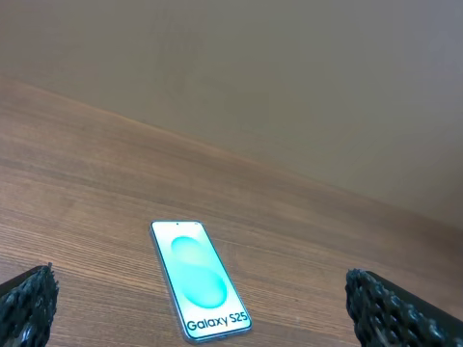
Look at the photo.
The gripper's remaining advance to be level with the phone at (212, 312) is 5.3 inches.
